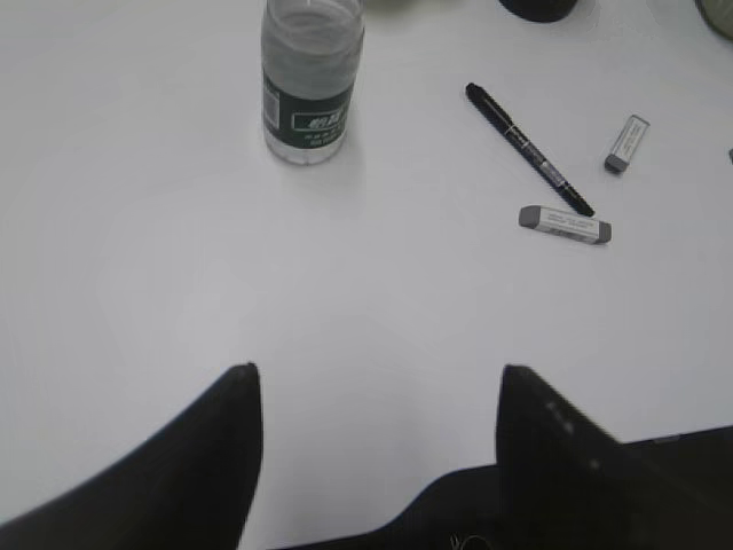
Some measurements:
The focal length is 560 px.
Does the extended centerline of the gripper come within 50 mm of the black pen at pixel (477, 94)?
no

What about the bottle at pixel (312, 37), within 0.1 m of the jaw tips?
no

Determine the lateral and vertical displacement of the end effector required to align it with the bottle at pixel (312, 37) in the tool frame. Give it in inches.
Move the gripper 1 in to the left and 3 in up.

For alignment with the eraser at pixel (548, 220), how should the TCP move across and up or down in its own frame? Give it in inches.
The sideways and vertical offset from the gripper's axis to the eraser at pixel (548, 220) is 5 in to the right and 2 in down.

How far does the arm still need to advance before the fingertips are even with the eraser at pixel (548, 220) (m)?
It's 0.29 m.

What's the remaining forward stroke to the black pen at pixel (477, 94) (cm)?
36 cm ahead.

